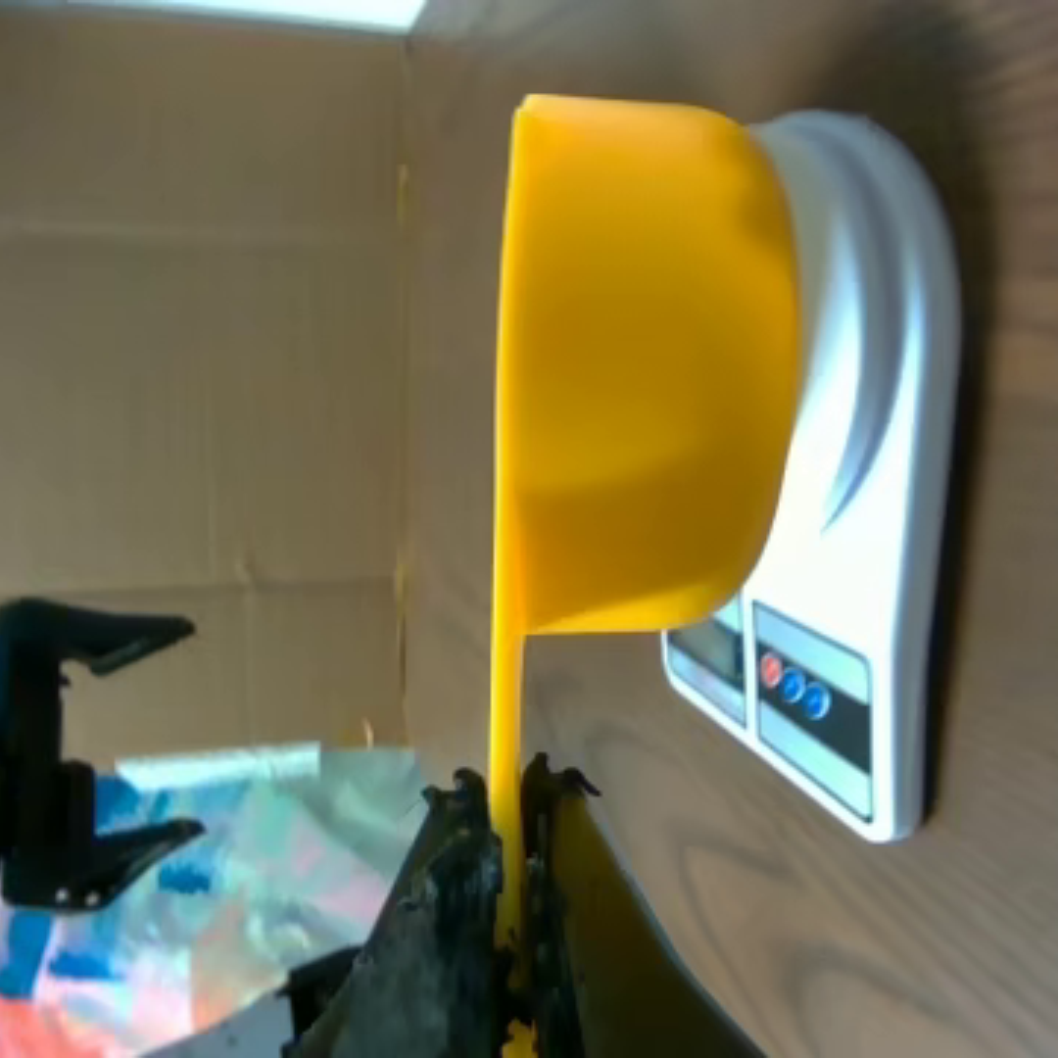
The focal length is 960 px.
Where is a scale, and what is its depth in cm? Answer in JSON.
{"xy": [800, 665], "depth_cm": 31.6}
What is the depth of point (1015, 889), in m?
0.255
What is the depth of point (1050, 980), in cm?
24.5
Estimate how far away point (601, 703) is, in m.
0.542
